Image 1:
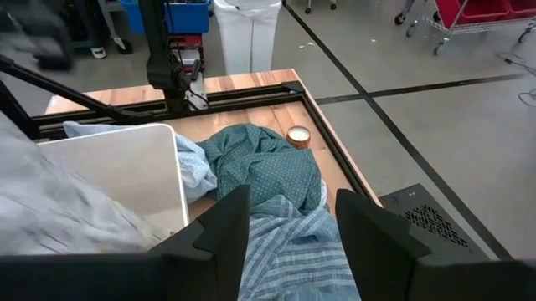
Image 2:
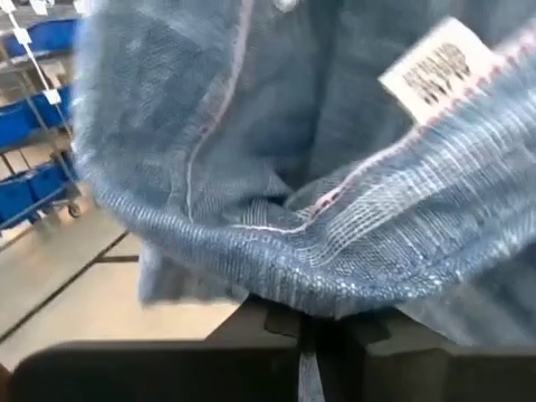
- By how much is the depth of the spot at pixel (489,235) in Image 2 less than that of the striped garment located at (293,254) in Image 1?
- 35.7 cm
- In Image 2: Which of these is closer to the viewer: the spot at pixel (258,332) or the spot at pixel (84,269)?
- the spot at pixel (258,332)
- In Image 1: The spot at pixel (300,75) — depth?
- approx. 232.3 cm
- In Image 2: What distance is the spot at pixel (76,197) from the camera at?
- approx. 341.6 cm
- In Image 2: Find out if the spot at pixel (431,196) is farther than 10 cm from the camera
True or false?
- false
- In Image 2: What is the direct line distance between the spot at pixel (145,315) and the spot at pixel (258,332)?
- approx. 181.3 cm
